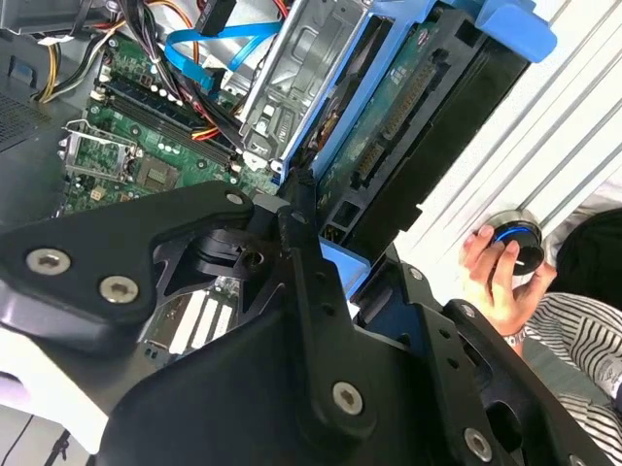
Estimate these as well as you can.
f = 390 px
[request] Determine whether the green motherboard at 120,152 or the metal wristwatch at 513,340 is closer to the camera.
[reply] the green motherboard
